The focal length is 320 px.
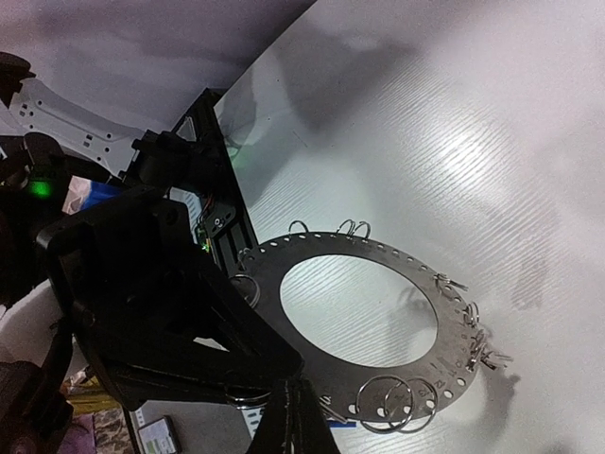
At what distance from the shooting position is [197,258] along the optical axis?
0.461 feet

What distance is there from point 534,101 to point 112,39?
0.612 meters

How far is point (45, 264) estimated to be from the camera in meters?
0.099

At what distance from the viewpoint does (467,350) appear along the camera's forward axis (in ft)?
0.506

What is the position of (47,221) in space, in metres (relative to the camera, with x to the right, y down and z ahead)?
(-0.160, -0.004, 0.168)

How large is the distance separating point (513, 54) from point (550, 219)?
176 millimetres

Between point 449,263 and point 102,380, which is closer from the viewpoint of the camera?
point 102,380

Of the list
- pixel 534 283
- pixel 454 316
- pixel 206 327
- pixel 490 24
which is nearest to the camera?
pixel 206 327

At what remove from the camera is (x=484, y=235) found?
25.4 cm

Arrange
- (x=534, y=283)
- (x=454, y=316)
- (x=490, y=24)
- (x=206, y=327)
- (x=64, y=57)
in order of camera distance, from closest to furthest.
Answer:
(x=206, y=327)
(x=454, y=316)
(x=534, y=283)
(x=490, y=24)
(x=64, y=57)

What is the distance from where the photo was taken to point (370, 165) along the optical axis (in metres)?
0.342

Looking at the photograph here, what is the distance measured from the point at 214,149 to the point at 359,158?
270 mm

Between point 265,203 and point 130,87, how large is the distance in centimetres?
38.1

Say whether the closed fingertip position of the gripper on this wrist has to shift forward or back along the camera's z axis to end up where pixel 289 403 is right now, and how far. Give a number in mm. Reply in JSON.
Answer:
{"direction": "back", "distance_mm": 18}

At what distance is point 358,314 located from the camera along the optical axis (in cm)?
32.0

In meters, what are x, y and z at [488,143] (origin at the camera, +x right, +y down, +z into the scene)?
(0.184, -0.080, 0.262)

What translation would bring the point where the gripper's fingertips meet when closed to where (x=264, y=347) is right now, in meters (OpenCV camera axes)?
(-0.011, -0.009, 0.017)

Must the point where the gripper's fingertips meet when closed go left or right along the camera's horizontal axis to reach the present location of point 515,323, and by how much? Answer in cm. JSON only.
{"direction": "right", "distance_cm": 18.7}

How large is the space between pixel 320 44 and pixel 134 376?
0.464 m

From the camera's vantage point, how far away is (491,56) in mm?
265

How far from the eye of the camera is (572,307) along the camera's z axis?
0.192 meters

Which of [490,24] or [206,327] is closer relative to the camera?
[206,327]

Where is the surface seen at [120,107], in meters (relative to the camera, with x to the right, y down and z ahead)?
(-0.353, -0.245, 0.563)

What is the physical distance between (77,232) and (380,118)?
0.323 meters

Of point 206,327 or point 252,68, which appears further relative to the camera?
point 252,68

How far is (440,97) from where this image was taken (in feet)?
0.980

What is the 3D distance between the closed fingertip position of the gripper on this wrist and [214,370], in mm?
28
